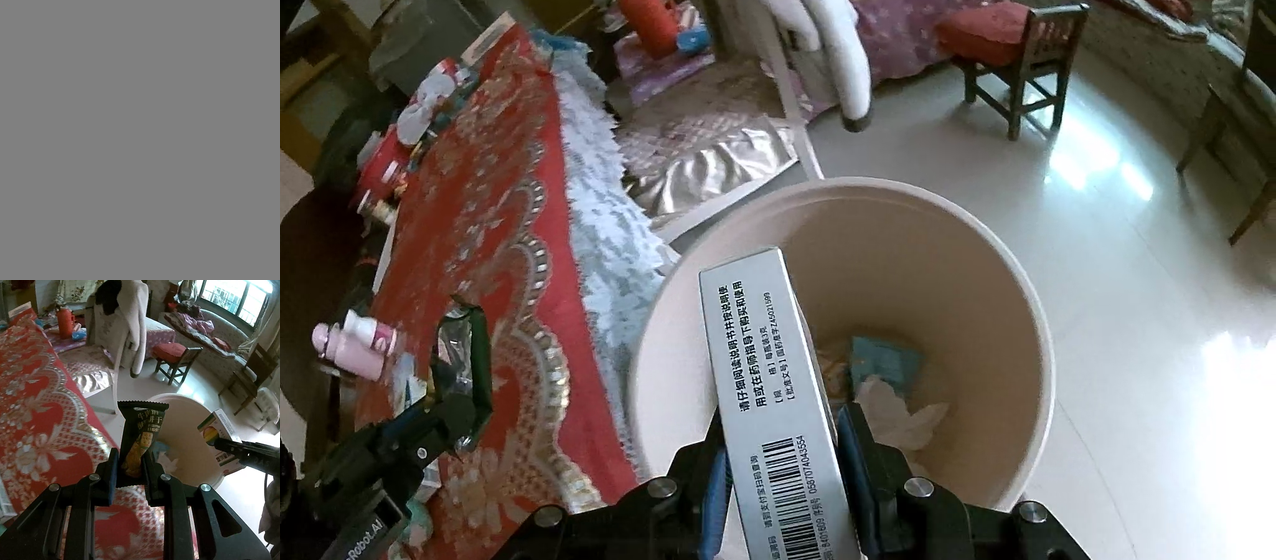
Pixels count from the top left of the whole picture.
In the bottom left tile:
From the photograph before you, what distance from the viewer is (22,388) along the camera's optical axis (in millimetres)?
213

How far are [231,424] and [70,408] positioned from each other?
0.274 m

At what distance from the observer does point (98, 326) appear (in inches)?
27.84

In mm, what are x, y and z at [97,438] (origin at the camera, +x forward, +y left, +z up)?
(196, 66, -28)

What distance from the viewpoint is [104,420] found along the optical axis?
3.463 feet

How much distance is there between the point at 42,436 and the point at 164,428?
0.369 meters

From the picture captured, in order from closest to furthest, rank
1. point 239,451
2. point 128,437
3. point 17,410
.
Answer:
point 128,437
point 239,451
point 17,410

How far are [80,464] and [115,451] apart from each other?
96mm

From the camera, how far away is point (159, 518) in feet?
0.489

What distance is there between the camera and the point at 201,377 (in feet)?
5.591

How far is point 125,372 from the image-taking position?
4.646 feet

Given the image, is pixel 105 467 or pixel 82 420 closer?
pixel 105 467

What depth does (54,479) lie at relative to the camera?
0.146 metres

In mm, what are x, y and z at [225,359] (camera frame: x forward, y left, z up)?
(1499, -1278, 878)

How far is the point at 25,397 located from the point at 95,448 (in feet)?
0.654

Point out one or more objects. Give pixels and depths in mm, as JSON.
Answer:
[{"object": "dark biscuit wrapper", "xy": [142, 439], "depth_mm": 106}, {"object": "white coat", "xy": [131, 323], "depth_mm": 450}, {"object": "table", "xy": [23, 409], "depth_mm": 189}, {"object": "bin", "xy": [187, 431], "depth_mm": 426}, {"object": "red-cushioned stool", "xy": [174, 353], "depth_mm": 1157}]

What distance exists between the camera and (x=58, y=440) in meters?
0.178

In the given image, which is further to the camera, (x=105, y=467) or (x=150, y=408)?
(x=150, y=408)
